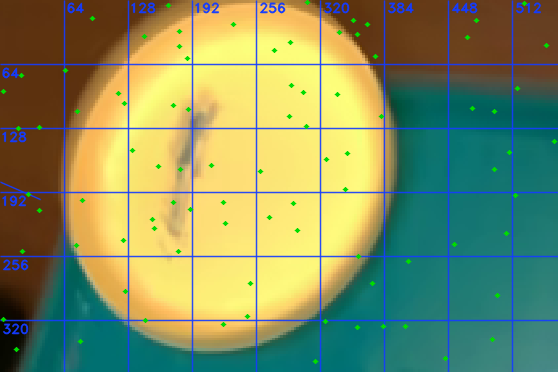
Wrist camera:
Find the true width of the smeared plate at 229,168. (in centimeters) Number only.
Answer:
18.7
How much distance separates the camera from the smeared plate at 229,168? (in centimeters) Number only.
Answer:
37.5
